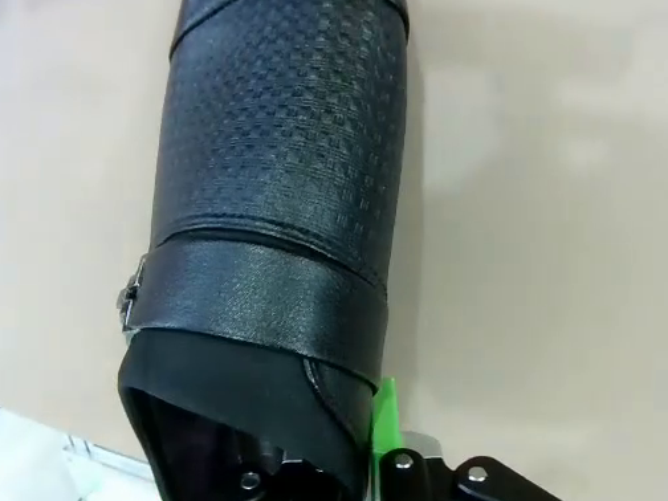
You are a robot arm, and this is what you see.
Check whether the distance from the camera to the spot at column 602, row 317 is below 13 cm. no
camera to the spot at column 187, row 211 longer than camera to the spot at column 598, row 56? no
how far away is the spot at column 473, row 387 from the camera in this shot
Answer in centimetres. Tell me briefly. The spot at column 473, row 387 is at a depth of 19.6 cm.
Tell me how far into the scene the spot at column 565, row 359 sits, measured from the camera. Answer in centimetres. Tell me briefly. In camera coordinates, the spot at column 565, row 359 has a depth of 18.0 cm.
